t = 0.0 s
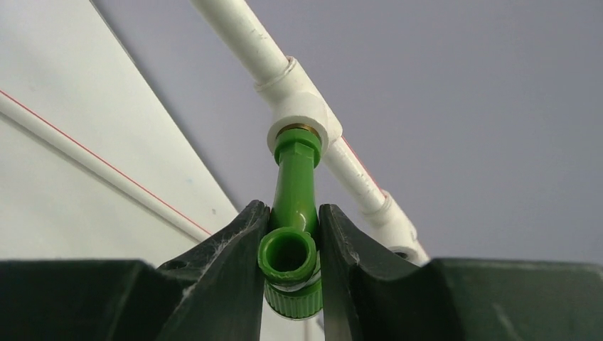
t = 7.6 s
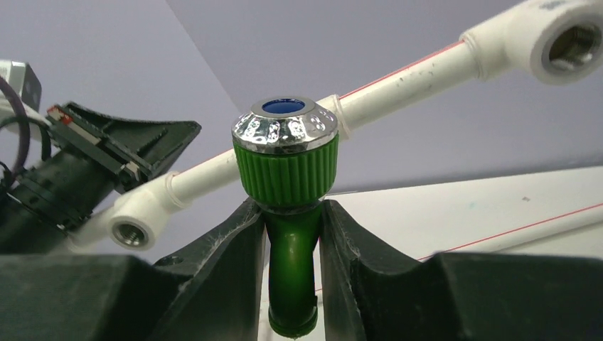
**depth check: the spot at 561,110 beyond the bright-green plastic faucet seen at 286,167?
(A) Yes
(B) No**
(A) Yes

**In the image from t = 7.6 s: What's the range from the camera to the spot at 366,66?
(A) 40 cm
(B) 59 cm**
(B) 59 cm

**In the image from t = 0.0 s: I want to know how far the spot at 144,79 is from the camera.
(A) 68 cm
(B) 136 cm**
(A) 68 cm

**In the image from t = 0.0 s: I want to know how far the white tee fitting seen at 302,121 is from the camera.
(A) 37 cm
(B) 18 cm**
(B) 18 cm

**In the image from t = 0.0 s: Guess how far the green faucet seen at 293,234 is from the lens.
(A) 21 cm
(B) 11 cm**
(B) 11 cm

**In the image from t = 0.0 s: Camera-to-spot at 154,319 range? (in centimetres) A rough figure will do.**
4 cm.

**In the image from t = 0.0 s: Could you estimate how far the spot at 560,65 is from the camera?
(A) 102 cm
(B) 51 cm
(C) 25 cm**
(B) 51 cm

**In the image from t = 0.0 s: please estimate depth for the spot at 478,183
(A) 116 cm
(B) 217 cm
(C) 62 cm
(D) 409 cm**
(C) 62 cm

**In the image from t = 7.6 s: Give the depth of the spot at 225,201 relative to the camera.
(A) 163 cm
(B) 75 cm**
(B) 75 cm

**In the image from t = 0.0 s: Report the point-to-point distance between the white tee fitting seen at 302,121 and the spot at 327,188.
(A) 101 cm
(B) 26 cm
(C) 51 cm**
(C) 51 cm

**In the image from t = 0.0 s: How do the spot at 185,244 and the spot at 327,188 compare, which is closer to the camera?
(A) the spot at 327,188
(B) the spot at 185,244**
(B) the spot at 185,244

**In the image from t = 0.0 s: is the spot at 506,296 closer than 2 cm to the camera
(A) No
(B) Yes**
(A) No

